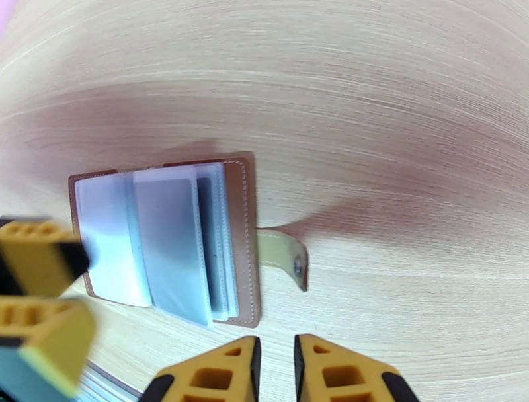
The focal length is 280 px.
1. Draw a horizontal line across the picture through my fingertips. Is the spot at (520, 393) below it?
yes
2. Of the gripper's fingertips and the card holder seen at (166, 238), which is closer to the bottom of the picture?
the gripper's fingertips
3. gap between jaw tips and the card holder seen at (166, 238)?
101mm
